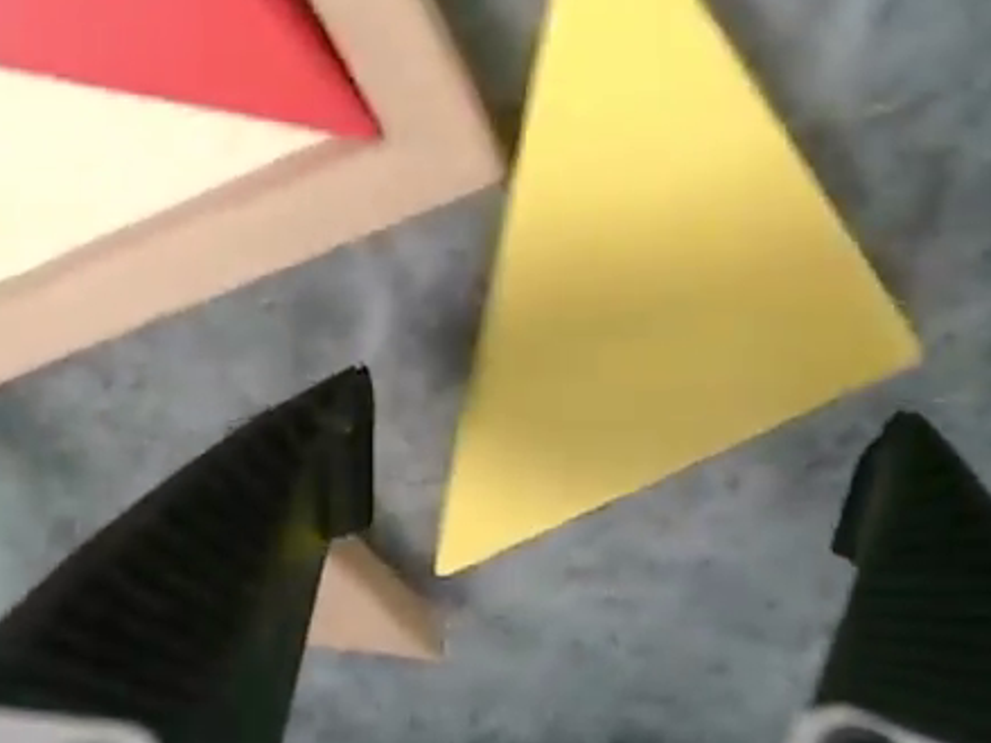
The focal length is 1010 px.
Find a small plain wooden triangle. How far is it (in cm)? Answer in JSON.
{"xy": [369, 610], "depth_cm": 14.4}
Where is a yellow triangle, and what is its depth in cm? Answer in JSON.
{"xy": [685, 296], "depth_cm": 11.4}
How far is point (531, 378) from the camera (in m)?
0.12
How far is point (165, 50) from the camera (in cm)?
10.1
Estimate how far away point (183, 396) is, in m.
0.14
